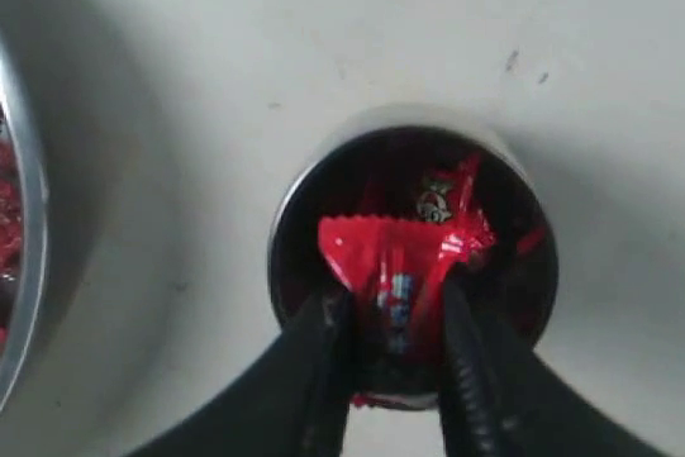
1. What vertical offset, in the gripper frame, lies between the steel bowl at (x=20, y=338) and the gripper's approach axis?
43mm down
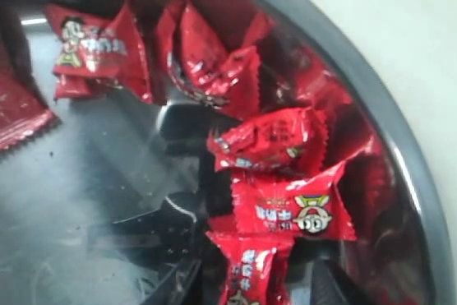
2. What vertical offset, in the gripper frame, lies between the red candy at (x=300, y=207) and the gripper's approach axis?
19mm up
